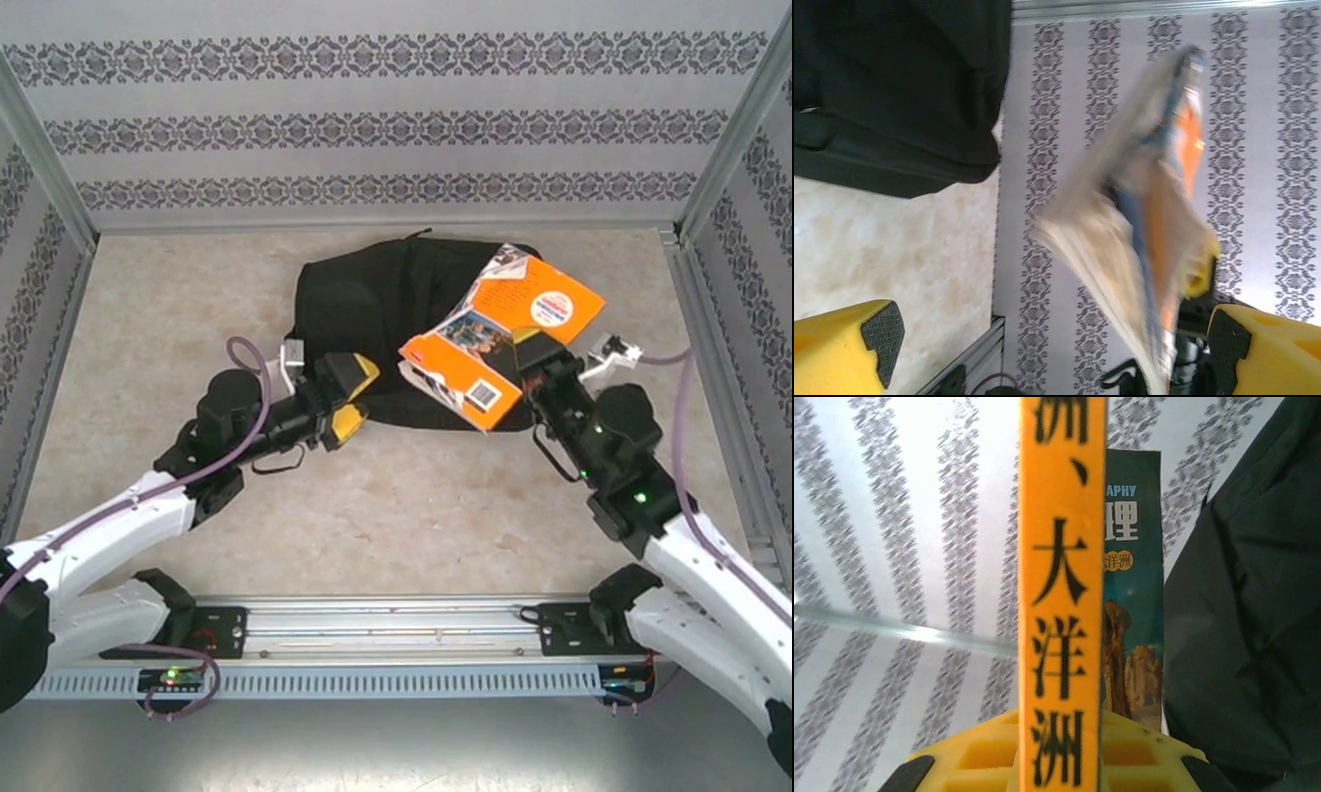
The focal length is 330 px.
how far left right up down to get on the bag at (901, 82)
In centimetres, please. 11.4 cm to the left, 4.6 cm up
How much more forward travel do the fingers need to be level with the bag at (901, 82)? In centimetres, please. 18.3 cm
